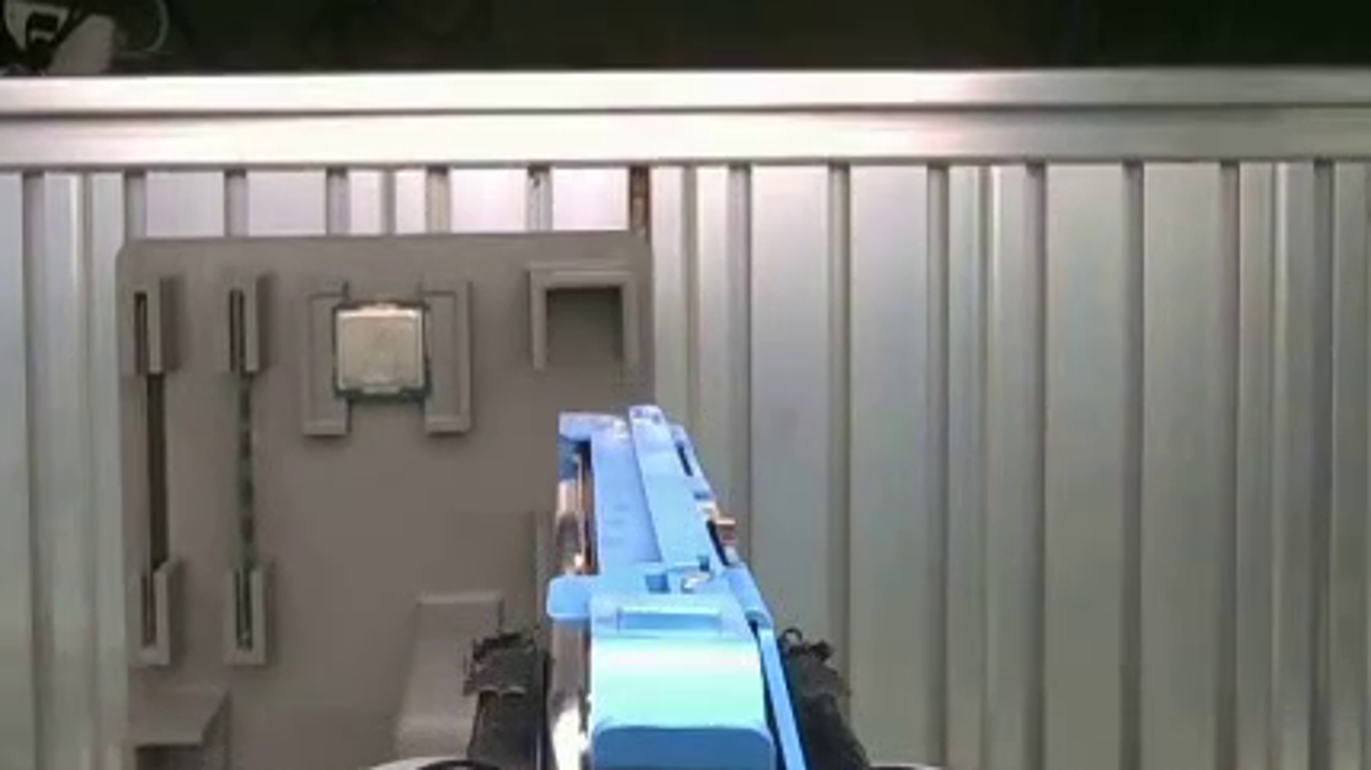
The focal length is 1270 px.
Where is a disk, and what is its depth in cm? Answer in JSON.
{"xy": [634, 541], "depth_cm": 16.2}
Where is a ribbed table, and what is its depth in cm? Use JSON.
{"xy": [1136, 493], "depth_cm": 50.9}
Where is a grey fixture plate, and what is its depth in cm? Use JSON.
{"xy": [385, 461], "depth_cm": 48.9}
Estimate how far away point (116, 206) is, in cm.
49.6
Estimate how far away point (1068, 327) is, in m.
0.507
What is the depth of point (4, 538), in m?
0.498
